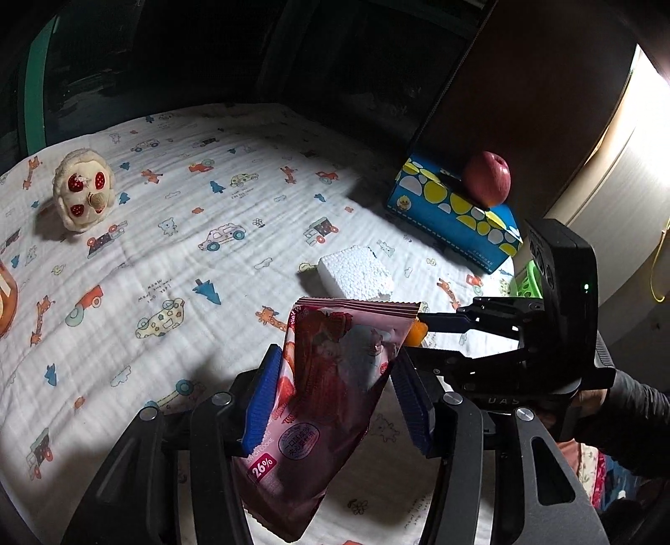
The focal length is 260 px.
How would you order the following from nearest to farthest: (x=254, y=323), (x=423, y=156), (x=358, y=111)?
1. (x=254, y=323)
2. (x=423, y=156)
3. (x=358, y=111)

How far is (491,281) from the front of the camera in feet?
1.217

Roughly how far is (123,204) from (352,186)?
1.125ft

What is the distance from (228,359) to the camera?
0.177m

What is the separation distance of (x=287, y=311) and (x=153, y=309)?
0.389 ft

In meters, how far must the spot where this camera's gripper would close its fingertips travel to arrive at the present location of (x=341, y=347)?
0.022

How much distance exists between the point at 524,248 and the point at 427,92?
63.3 cm

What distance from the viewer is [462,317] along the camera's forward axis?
204mm

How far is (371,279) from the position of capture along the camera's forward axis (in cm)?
24.5

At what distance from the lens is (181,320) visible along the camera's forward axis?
0.180 metres

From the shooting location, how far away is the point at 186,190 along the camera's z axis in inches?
10.68

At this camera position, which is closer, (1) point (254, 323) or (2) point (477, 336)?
(1) point (254, 323)

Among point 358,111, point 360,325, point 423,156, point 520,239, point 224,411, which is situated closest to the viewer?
point 224,411

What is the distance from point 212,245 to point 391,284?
0.598 feet

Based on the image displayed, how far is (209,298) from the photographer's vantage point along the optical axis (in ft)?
0.659

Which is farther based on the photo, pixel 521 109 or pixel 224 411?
pixel 521 109

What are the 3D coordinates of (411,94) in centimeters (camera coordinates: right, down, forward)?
(18.6, -46.0, 47.9)

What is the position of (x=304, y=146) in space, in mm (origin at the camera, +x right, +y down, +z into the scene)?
(-58, -270, 451)

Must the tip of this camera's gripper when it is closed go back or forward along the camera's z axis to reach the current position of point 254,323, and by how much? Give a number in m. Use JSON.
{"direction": "forward", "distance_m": 0.073}

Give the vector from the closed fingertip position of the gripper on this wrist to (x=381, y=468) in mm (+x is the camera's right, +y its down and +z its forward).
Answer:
(37, 106, 29)

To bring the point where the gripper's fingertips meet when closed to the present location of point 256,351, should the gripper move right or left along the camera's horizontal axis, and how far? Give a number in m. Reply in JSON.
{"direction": "left", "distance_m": 0.060}

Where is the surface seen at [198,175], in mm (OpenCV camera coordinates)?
(-188, -152, 298)

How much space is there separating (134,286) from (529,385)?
0.993 ft

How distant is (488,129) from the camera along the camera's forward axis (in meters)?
0.358

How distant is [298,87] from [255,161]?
0.423m

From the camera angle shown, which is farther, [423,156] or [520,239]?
[423,156]

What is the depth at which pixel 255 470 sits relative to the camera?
83 mm
